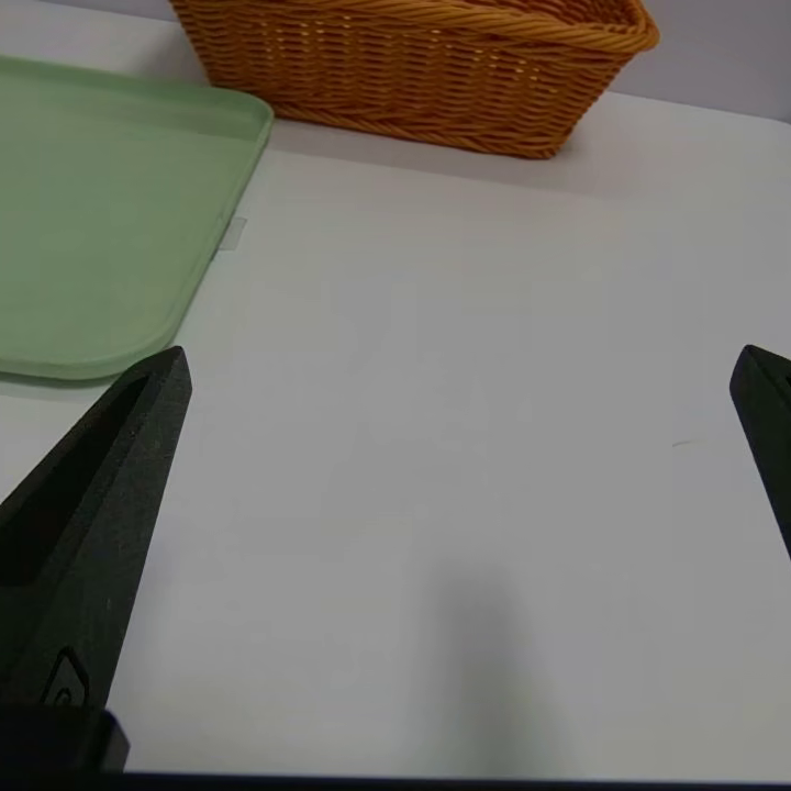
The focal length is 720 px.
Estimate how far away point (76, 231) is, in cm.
32.4
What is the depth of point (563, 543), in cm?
23.4
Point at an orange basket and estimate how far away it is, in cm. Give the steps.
Pixel: (476, 75)
Opposite edges: (210, 79), (611, 79)
Span in the image = 611 − 210 = 401 px
Real span ≈ 24.0 cm
Distance from the camera = focal length × real span / span in the image = 720 × 24.0 / 401 = 43.1 cm
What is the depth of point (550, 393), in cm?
28.9
